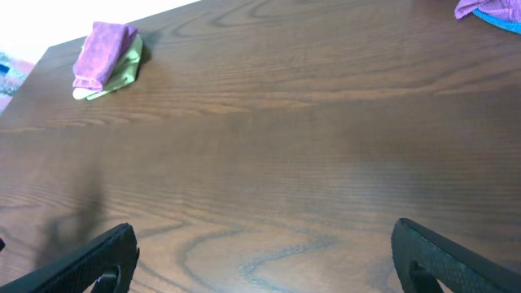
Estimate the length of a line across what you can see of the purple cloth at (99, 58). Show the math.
True size: about 15.3 cm
Opposite edges: (85, 88), (117, 24)
Apparent size = sqrt((117 - 85)^2 + (88 - 24)^2) = 72 px
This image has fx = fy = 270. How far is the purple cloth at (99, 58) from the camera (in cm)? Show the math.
Depth = focal length * true size / apparent size = 270 * 15.3 / 72 = 57.4 cm
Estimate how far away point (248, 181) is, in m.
0.359
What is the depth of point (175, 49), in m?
0.582
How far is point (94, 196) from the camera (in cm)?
46.4
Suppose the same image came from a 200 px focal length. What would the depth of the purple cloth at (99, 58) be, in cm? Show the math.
Depth = focal length * true size / apparent size = 200 * 15.3 / 72 = 42.5 cm
